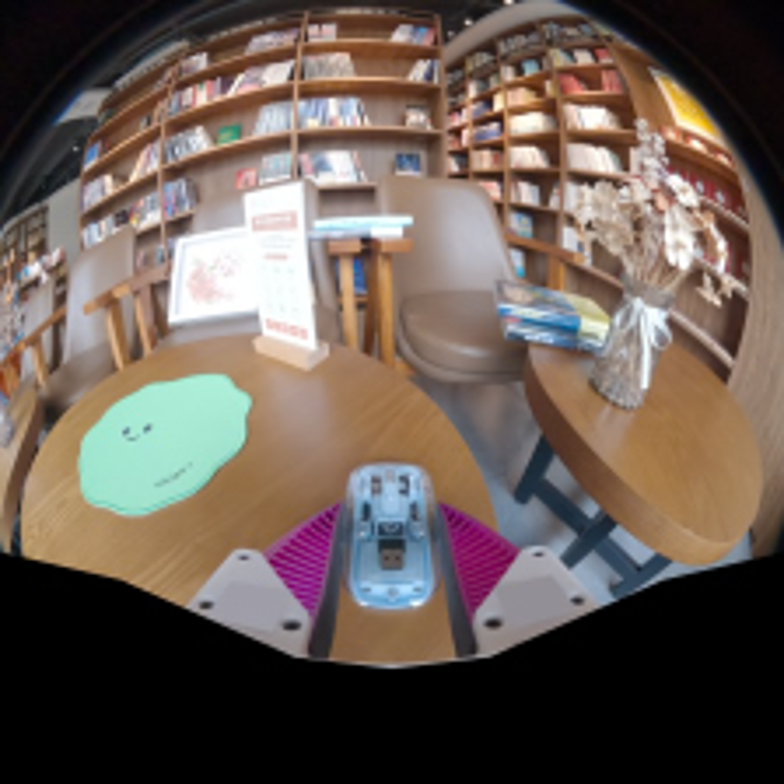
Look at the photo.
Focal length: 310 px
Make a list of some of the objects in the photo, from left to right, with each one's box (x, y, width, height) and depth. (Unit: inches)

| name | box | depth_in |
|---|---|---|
| green mouse pad | [77, 374, 175, 140] | 9.2 |
| brown leather chair | [158, 182, 182, 164] | 30.1 |
| white framed picture | [168, 228, 94, 98] | 30.2 |
| book | [234, 168, 22, 21] | 56.4 |
| white sign with stand | [245, 182, 84, 189] | 11.2 |
| stack of books | [298, 150, 70, 36] | 54.6 |
| stack of books | [308, 214, 105, 24] | 23.7 |
| brown leather chair | [378, 175, 150, 207] | 37.4 |
| book | [396, 154, 28, 21] | 60.2 |
| stack of books | [497, 280, 112, 74] | 17.1 |
| glass vase | [592, 273, 84, 137] | 10.0 |

